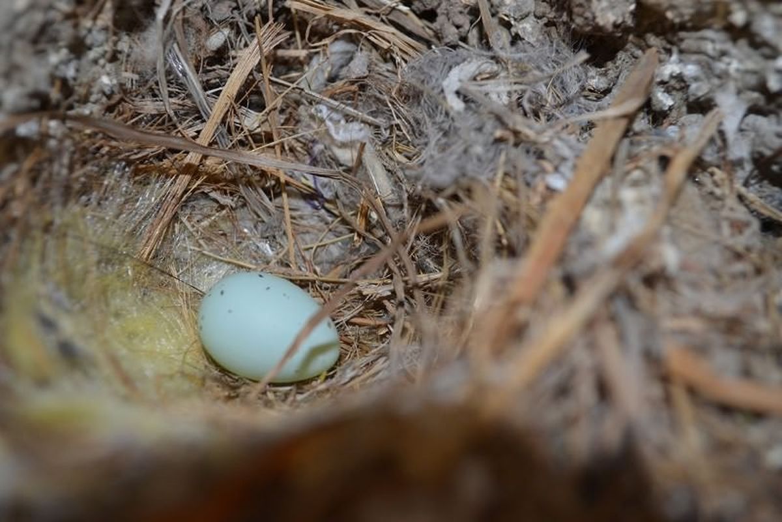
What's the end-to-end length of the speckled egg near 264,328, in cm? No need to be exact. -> Measured along its longest side, the speckled egg near 264,328 is about 2 cm.
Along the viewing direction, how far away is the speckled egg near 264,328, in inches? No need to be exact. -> The speckled egg near 264,328 is at a depth of 6 in.
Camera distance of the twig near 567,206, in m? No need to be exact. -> From the lens, the twig near 567,206 is about 0.13 m away.
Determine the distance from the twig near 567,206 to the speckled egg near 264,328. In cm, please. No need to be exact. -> The vector from the twig near 567,206 to the speckled egg near 264,328 has a length of 4 cm.
